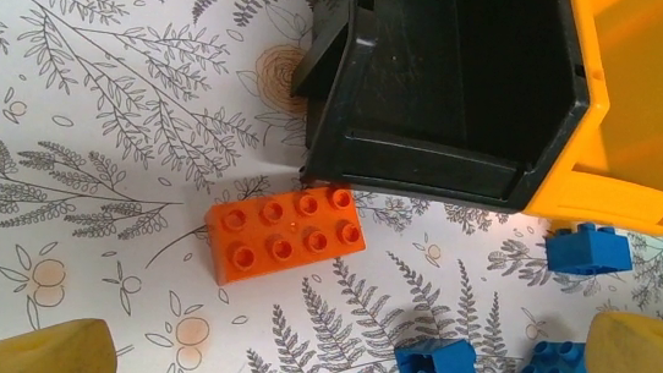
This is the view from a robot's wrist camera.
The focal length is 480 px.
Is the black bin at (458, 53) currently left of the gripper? nope
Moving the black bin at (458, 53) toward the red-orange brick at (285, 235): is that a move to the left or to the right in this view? left
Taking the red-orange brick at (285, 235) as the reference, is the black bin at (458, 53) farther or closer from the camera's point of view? farther
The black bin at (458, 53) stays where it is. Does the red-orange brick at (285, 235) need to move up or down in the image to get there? up
